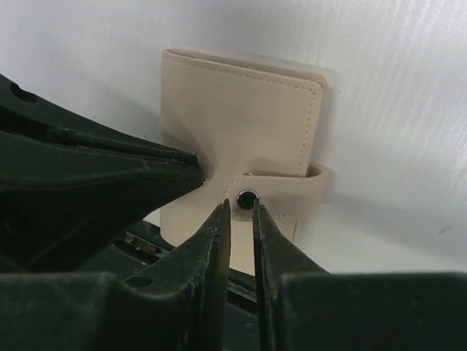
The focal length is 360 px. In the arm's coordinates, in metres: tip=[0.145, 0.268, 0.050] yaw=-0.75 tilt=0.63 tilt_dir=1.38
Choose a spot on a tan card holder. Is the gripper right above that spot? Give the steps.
Tan card holder: pixel (246, 116)
Spot straight below the gripper: (250, 202)
Error right in the picture ≈ -0.007 m
Error up in the picture ≈ 0.035 m
Picture right, in the arm's axes = (cos(yaw), sin(yaw)) = (cos(-0.75), sin(-0.75)) = (0.732, -0.682)
Picture up, in the arm's axes = (-sin(yaw), cos(yaw)) = (0.682, 0.732)
Move = error right * picture right + error up * picture up = -0.007 * (0.732, -0.682) + 0.035 * (0.682, 0.732) = (0.019, 0.030) m
Target = tip + move = (0.145, 0.268) + (0.019, 0.030) = (0.164, 0.298) m
Length of the move = sqrt(0.019^2 + 0.030^2) = 0.036 m
Lined up (within 0.02 m)? 0.036 >= 0.02, so no
